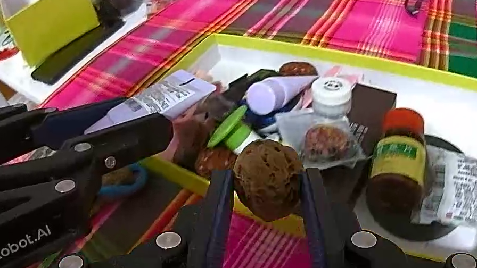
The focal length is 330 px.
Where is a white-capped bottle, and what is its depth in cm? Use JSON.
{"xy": [328, 95], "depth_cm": 21.2}
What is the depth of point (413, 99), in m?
0.255
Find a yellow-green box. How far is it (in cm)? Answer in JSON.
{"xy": [46, 6], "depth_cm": 40.0}
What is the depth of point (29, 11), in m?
0.381
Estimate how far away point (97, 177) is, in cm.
10.7
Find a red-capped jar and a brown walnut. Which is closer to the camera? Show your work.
Red-capped jar: pixel (397, 158), depth ≈ 16.2 cm
Brown walnut: pixel (266, 186), depth ≈ 11.5 cm
Comparison: 11.5 < 16.2
Answer: brown walnut
